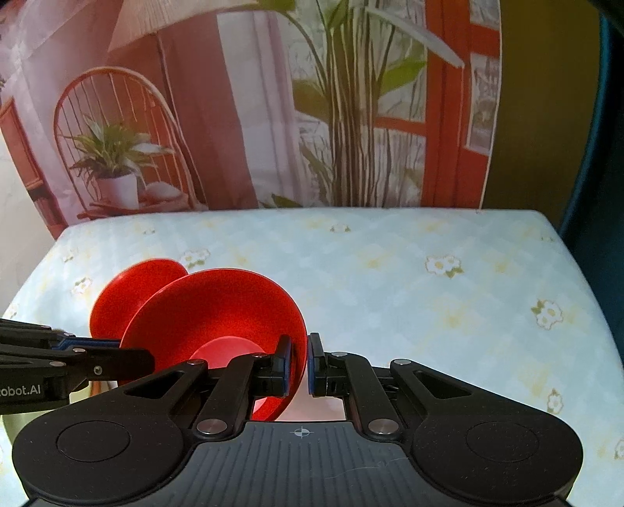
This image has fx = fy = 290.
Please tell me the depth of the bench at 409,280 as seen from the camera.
Roughly 11.6in.
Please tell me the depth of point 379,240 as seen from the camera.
Roughly 13.8in.
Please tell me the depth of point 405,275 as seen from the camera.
Roughly 11.9in.
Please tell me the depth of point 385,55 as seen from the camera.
Roughly 11.4in.
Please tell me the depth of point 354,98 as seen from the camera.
Roughly 13.6in.
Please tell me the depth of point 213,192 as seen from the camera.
Roughly 20.9in.
